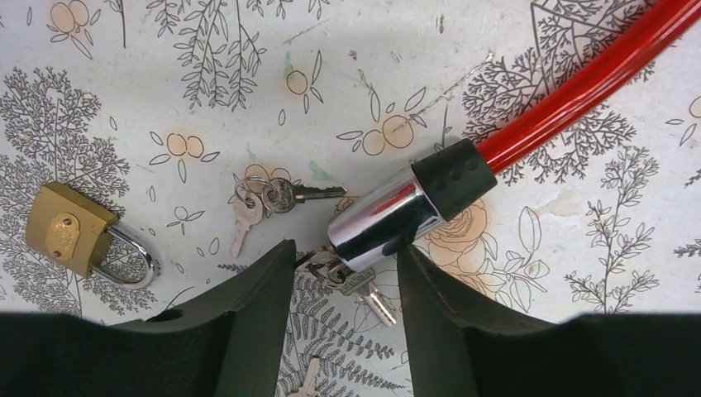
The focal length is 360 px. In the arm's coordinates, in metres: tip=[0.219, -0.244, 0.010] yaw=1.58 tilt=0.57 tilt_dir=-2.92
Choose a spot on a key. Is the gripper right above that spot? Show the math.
Key: pixel (368, 285)
Spot straight below the gripper: (347, 246)
Offset right in the image ≈ 0.010 m
Offset up in the image ≈ -0.021 m
Image right, in the arm's axes = (cos(yaw), sin(yaw)) = (cos(1.58), sin(1.58)) = (-0.009, 1.000)
Image up, in the arm's axes = (-sin(yaw), cos(yaw)) = (-1.000, -0.009)
Move = offset right · image right + offset up · image up = 0.010 · (-0.009, 1.000) + (-0.021) · (-1.000, -0.009) = (0.021, 0.010) m
Target = tip + move = (0.219, -0.244) + (0.021, 0.010) = (0.240, -0.234) m
Distance to move = √(0.021² + 0.010²) = 0.023 m
Lined up (within 0.02 m)? 0.023 ≥ 0.02, so no
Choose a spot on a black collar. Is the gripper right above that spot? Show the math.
Black collar: pixel (455, 178)
Spot straight below the gripper: (347, 246)
Offset right in the image ≈ 0.039 m
Offset up in the image ≈ 0.035 m
Image right, in the arm's axes = (cos(yaw), sin(yaw)) = (cos(1.58), sin(1.58)) = (-0.009, 1.000)
Image up, in the arm's axes = (-sin(yaw), cos(yaw)) = (-1.000, -0.009)
Move = offset right · image right + offset up · image up = 0.039 · (-0.009, 1.000) + 0.035 · (-1.000, -0.009) = (-0.035, 0.039) m
Target = tip + move = (0.219, -0.244) + (-0.035, 0.039) = (0.184, -0.205) m
Distance to move = √((-0.035)² + 0.039²) = 0.052 m
Lined up (within 0.02 m)? 0.052 ≥ 0.02, so no
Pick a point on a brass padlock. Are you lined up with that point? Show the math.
Brass padlock: pixel (70, 236)
Spot straight below the gripper: (347, 246)
Offset right in the image ≈ -0.123 m
Offset up in the image ≈ 0.000 m
Image right, in the arm's axes = (cos(yaw), sin(yaw)) = (cos(1.58), sin(1.58)) = (-0.009, 1.000)
Image up, in the arm's axes = (-sin(yaw), cos(yaw)) = (-1.000, -0.009)
Move = offset right · image right + offset up · image up = -0.123 · (-0.009, 1.000) + 0.000 · (-1.000, -0.009) = (0.001, -0.123) m
Target = tip + move = (0.219, -0.244) + (0.001, -0.123) = (0.220, -0.367) m
Distance to move = √(0.001² + (-0.123)²) = 0.123 m
Lined up (within 0.02 m)? 0.123 ≥ 0.02, so no
